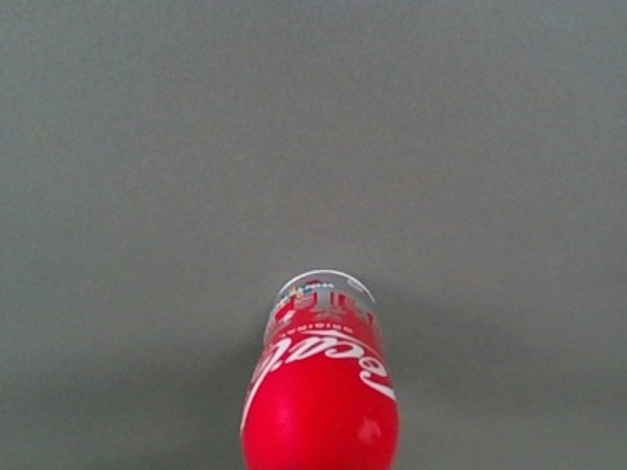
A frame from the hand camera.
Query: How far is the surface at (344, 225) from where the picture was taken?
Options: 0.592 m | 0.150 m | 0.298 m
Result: 0.298 m
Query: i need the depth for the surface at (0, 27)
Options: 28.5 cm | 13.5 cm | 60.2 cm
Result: 28.5 cm
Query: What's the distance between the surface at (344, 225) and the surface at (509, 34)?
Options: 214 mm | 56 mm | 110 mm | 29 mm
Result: 110 mm
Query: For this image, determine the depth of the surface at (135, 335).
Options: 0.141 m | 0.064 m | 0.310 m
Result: 0.310 m
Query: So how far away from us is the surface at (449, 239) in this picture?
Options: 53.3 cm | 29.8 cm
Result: 29.8 cm
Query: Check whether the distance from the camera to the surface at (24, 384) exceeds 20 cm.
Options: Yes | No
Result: Yes
